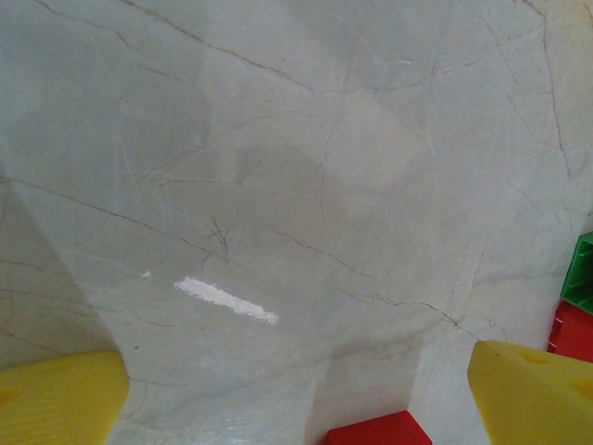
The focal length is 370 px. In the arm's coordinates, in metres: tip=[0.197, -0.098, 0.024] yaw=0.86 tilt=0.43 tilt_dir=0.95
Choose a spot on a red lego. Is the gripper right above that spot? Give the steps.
Red lego: pixel (398, 428)
Going straight down, the gripper lands at: (274, 329)
Gap right in the picture ≈ 0.047 m
Gap up in the picture ≈ -0.060 m
Picture right, in the arm's axes = (cos(yaw), sin(yaw)) = (cos(0.86), sin(0.86)) = (0.652, 0.758)
Picture up, in the arm's axes = (-sin(yaw), cos(yaw)) = (-0.758, 0.652)
Move = gap right * picture right + gap up * picture up = 0.047 * (0.652, 0.758) + (-0.060) * (-0.758, 0.652) = (0.076, -0.003) m
Target = tip + move = (0.197, -0.098) + (0.076, -0.003) = (0.273, -0.101) m
Distance to move = sqrt(0.076^2 + (-0.003)^2) = 0.076 m
Lined up (within 0.02 m)? 0.076 >= 0.02, so no
